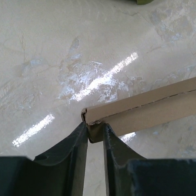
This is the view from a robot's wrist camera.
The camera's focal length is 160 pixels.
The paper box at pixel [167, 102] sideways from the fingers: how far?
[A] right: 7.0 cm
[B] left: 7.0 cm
[A]

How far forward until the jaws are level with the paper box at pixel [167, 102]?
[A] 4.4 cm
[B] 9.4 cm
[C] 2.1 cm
[C]

